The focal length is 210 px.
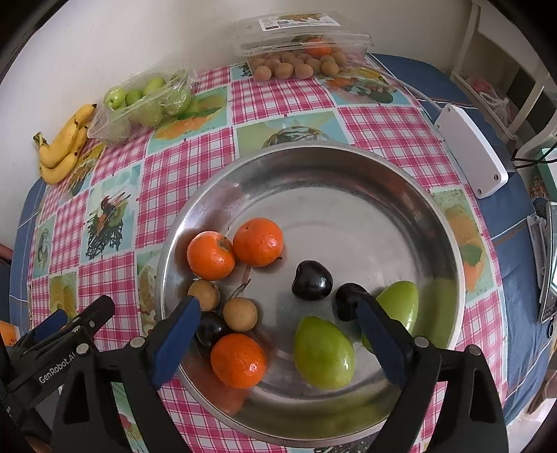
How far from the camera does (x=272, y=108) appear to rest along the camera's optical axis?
0.731ft

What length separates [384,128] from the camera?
20.1 centimetres

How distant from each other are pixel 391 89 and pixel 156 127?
349 millimetres

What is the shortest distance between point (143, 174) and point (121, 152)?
0.297 feet

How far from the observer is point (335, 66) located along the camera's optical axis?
0.23 metres

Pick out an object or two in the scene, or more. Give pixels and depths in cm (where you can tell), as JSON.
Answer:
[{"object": "plain off-white wall", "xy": [104, 45]}, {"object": "white box", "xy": [470, 150]}, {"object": "blue cloth", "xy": [515, 244]}, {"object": "silver tray", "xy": [348, 195], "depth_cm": 17.6}]

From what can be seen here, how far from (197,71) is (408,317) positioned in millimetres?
464

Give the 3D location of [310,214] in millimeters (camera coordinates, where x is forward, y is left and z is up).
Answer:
(179, -27, 21)

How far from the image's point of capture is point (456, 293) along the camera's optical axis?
0.11 m

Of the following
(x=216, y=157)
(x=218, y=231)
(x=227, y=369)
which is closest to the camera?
(x=227, y=369)

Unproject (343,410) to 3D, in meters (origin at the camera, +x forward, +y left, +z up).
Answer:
(0.118, -0.050, -0.129)

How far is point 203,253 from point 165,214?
0.301ft

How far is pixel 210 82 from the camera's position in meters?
0.27

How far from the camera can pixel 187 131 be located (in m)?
0.23

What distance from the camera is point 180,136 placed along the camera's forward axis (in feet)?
0.75

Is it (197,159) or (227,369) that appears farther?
(197,159)

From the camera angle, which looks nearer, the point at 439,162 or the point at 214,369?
the point at 214,369

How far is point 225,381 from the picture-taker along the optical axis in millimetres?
120
